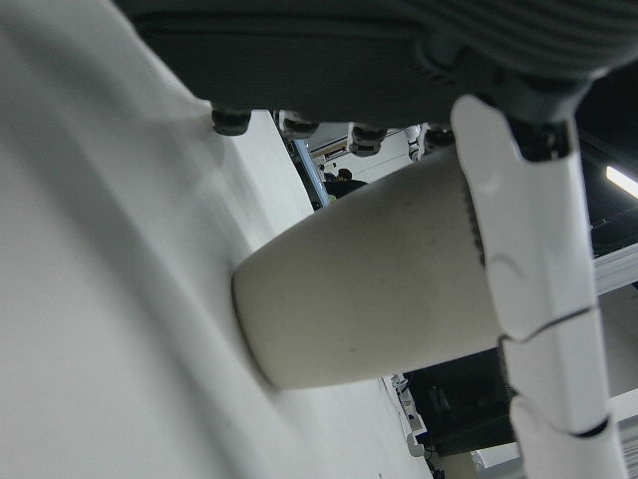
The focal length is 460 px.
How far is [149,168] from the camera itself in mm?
139

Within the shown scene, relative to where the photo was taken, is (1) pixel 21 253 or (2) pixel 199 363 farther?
(2) pixel 199 363

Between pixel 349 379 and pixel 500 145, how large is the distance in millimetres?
104

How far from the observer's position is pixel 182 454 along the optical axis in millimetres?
97

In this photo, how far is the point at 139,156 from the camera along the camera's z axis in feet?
0.443

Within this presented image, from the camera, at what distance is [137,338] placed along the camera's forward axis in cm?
9.7

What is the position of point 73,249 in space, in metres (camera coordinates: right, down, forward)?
(-0.047, 0.002, 0.088)

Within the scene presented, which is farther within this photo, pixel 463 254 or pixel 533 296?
pixel 463 254

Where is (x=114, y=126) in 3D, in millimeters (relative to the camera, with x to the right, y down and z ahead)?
(-57, -31, 126)

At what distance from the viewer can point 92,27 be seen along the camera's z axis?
0.453ft

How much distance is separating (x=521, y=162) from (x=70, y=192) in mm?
86

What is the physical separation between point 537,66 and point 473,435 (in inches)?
61.51

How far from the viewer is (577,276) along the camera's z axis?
0.077 m

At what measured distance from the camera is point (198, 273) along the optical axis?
0.145 m

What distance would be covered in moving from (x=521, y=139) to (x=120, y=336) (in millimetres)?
82

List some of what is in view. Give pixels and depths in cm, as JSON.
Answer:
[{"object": "cup", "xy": [378, 289], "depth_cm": 13.3}]

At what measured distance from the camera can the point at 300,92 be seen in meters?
0.090

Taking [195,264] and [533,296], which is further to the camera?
[195,264]
